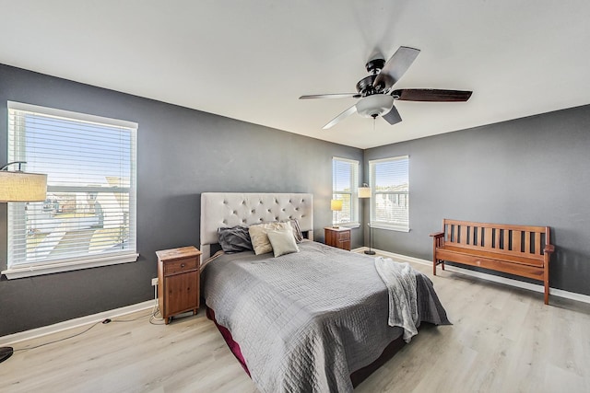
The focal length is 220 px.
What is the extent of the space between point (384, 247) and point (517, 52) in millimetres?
3934

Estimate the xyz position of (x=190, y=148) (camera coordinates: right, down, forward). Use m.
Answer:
(-1.41, -0.65, 2.93)

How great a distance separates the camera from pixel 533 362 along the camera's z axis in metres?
1.79

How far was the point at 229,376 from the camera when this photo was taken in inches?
65.1

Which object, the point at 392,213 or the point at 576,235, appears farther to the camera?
the point at 392,213

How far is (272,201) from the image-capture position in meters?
3.54

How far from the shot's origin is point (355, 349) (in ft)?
4.89

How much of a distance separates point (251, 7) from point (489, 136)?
4.07 m

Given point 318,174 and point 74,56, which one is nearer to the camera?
point 74,56

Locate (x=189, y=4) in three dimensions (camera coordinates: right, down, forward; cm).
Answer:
(-65, -118, 133)

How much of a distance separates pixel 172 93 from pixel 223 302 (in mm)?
2354

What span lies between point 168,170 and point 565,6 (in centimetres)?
365

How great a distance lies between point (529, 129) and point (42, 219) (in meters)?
6.10

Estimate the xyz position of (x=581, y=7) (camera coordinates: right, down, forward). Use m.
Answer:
(1.73, -1.14, 1.32)

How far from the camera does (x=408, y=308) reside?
1.92 meters

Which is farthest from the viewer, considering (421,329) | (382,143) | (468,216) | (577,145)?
(382,143)

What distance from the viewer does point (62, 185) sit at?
2195 mm

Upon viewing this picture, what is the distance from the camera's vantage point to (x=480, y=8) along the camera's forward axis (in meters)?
1.34

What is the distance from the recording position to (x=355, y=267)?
90.7 inches

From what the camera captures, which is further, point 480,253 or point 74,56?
point 480,253

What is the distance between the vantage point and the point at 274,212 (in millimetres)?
3562

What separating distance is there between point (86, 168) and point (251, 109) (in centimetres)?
195

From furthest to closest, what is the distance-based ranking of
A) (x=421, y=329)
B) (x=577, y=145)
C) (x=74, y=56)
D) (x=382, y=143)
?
(x=382, y=143)
(x=577, y=145)
(x=421, y=329)
(x=74, y=56)
